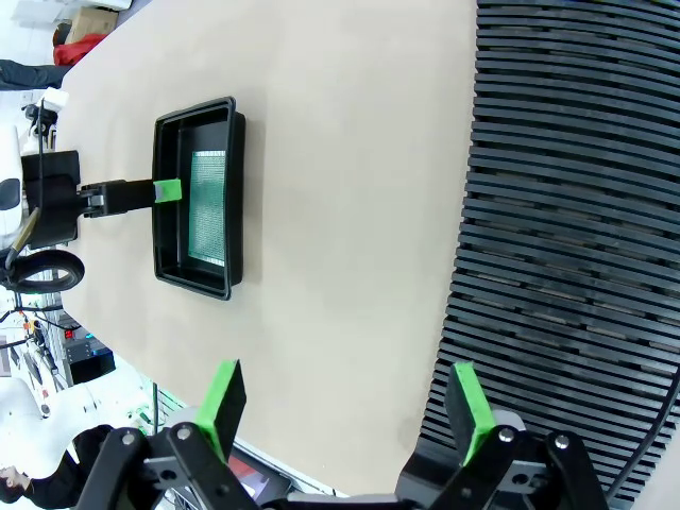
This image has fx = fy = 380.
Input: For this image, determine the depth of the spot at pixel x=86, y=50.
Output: The spot at pixel x=86, y=50 sits 204.8 cm from the camera.
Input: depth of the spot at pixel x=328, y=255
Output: The depth of the spot at pixel x=328, y=255 is 31.3 cm.
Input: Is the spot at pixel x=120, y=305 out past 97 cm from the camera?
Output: no
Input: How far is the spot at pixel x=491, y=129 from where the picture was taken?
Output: Looking through the camera, the spot at pixel x=491, y=129 is about 20.6 cm away.
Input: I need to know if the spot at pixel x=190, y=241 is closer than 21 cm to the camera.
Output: no
